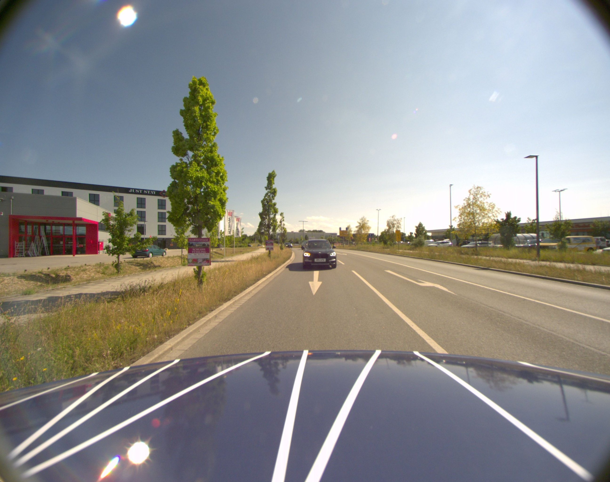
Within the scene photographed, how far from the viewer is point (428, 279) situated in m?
8.73

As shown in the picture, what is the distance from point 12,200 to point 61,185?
31.6m

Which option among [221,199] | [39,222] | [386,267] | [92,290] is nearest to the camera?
[221,199]

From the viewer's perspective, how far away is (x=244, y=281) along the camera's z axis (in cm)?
806

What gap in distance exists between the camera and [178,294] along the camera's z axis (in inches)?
254

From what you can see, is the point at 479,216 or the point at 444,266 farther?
the point at 479,216

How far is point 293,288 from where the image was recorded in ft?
24.7

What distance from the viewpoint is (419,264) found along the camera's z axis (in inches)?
584

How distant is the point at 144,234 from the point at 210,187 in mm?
57552

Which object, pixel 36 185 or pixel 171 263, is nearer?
pixel 171 263

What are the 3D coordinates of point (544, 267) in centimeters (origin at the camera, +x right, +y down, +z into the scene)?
(1212, 123, 1089)

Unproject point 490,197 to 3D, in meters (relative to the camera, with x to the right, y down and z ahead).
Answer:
(18.46, -4.62, 21.45)

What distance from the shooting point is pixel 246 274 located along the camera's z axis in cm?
922

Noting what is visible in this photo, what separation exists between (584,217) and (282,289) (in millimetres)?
72526

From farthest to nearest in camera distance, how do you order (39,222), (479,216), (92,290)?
1. (39,222)
2. (479,216)
3. (92,290)

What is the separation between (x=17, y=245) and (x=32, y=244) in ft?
6.83

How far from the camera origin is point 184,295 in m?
6.35

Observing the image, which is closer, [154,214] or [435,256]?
[435,256]

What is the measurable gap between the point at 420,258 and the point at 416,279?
10682 millimetres

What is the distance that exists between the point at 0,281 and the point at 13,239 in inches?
714

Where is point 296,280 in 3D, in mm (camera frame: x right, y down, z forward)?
(-413, 1575, 8999)

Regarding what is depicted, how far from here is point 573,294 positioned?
6604 millimetres

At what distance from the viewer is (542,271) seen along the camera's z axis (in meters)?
10.3
